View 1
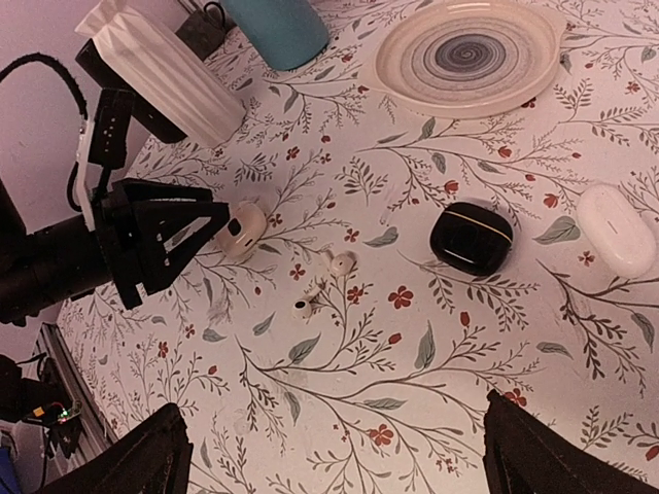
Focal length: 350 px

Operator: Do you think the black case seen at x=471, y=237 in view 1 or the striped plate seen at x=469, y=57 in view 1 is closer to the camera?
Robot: The black case.
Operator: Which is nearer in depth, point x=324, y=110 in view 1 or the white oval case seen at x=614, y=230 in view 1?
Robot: The white oval case seen at x=614, y=230 in view 1.
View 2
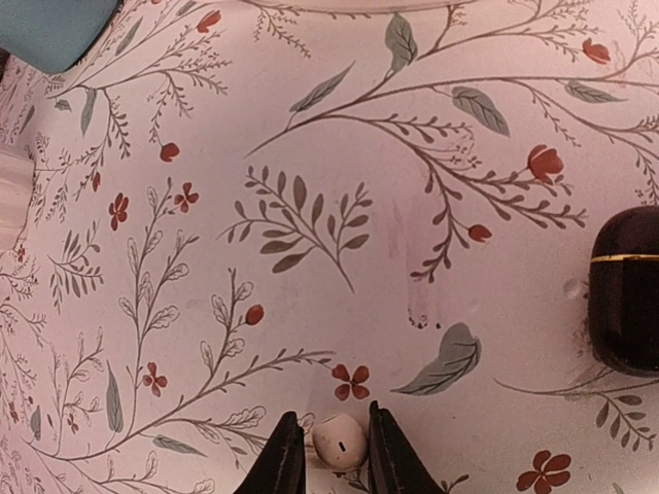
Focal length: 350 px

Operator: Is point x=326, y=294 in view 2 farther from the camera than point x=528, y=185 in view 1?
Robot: No.
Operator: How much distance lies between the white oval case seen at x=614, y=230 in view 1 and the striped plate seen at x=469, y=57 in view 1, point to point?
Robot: 22 cm.
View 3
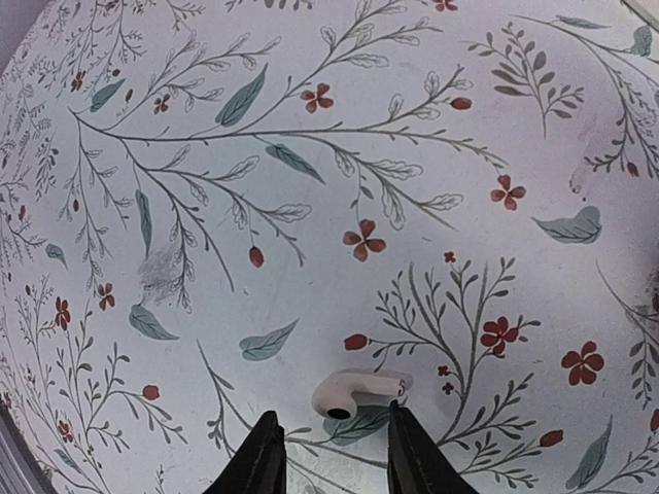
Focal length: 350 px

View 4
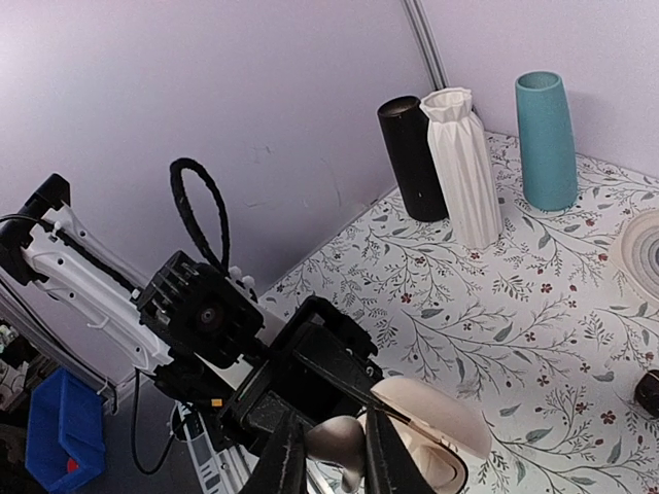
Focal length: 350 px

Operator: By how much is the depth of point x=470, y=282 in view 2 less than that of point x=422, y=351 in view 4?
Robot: 35 cm.
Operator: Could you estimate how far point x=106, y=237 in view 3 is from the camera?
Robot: 16 cm.
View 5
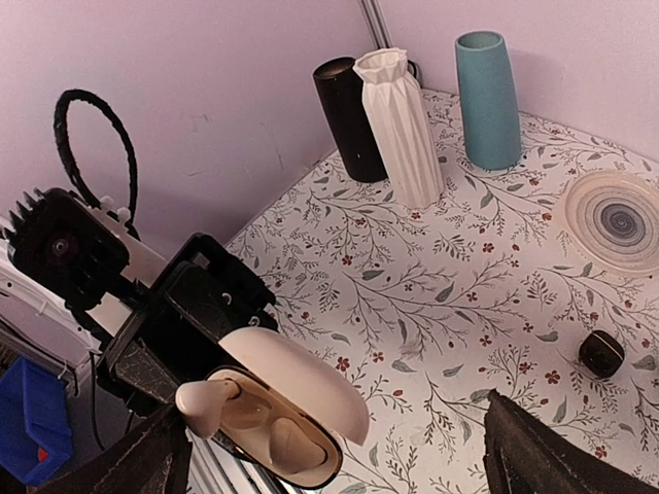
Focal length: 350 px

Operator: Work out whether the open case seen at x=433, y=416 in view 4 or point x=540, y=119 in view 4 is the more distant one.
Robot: Point x=540, y=119 in view 4.
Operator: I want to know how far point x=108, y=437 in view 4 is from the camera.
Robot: 53 cm.
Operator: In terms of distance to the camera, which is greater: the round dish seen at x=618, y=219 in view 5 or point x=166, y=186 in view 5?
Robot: Point x=166, y=186 in view 5.
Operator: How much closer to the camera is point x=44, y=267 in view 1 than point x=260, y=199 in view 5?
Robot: 57 cm.
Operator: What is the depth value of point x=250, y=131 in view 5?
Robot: 66 cm.
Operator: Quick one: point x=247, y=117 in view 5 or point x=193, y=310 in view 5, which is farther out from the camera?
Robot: Point x=247, y=117 in view 5.
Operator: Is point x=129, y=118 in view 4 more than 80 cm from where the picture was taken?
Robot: No.
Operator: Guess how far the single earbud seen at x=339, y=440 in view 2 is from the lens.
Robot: 9 cm.
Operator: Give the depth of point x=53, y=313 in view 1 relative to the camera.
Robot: 55 cm.
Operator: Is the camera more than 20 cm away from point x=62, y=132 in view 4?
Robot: Yes.
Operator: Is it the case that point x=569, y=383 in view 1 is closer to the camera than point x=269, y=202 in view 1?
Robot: Yes.
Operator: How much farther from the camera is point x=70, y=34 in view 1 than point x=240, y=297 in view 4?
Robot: 29 cm.
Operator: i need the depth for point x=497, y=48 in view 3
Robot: 12 cm.
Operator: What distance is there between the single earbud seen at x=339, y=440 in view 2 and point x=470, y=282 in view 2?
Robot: 6 cm.
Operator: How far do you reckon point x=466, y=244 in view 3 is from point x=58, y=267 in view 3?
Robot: 22 cm.
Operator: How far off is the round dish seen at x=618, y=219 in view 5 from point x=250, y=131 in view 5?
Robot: 66 cm.
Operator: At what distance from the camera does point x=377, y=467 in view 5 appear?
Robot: 33 cm.
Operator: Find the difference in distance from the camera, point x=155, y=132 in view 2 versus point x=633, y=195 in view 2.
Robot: 7 cm.
